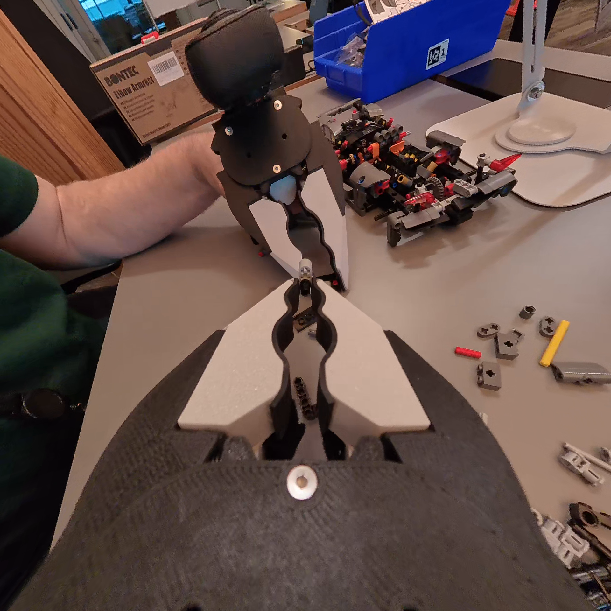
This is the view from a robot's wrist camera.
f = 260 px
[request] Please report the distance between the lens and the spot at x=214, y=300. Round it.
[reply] Around 0.27 meters.
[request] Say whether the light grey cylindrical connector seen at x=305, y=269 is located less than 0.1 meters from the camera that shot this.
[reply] No.
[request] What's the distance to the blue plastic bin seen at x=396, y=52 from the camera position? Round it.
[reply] Around 0.42 meters.
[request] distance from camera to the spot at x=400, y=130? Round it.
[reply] Around 0.28 meters.
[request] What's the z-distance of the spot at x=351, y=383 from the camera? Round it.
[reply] Around 0.07 meters.
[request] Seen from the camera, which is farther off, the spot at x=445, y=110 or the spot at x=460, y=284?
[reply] The spot at x=445, y=110.
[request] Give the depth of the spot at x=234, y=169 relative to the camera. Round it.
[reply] Around 0.20 meters.
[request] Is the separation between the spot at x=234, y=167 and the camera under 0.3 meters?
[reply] Yes.
